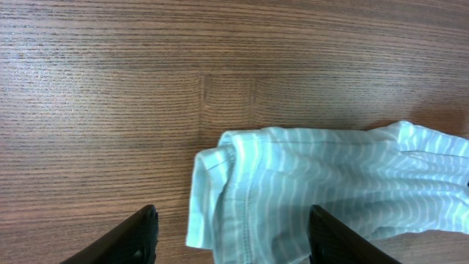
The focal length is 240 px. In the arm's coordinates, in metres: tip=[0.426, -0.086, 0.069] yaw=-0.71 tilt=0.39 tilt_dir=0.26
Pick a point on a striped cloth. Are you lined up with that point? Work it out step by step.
Striped cloth: pixel (383, 175)
Where the gripper would land: (209, 165)
Gap right in the image ~ 0.152 m
Gap up in the image ~ -0.019 m
Image right, in the arm's axes = (cos(yaw), sin(yaw)) = (cos(-0.71), sin(-0.71)) = (0.758, -0.652)
Image up, in the arm's axes = (-sin(yaw), cos(yaw)) = (0.652, 0.758)
Move = gap right * image right + gap up * image up = 0.152 * (0.758, -0.652) + (-0.019) * (0.652, 0.758) = (0.103, -0.114) m
Target = tip + move = (0.426, -0.086) + (0.103, -0.114) = (0.529, -0.200) m
Distance to move = sqrt(0.103**2 + (-0.114)**2) = 0.154 m
Lined up (within 0.02 m)? 0.154 >= 0.02, so no
